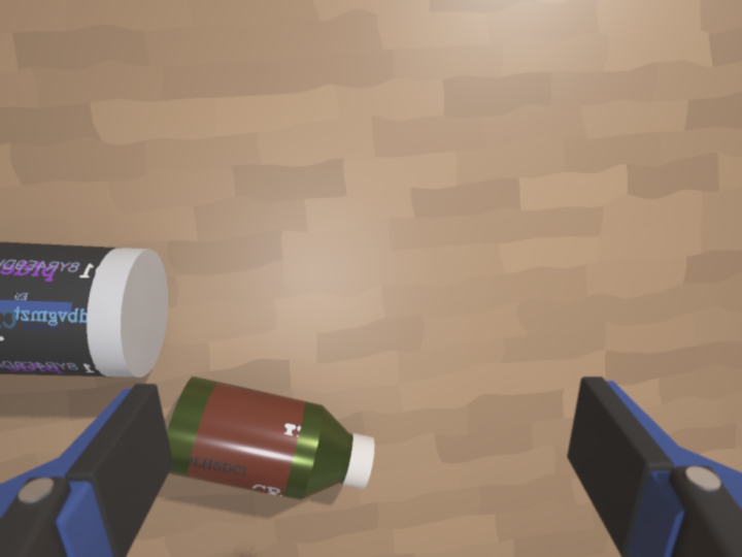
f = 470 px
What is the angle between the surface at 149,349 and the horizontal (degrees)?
90°
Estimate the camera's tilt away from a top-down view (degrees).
9°
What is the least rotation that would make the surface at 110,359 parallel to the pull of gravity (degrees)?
58°
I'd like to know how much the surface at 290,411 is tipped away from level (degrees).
70°
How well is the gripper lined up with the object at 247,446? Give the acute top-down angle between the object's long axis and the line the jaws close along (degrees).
16°
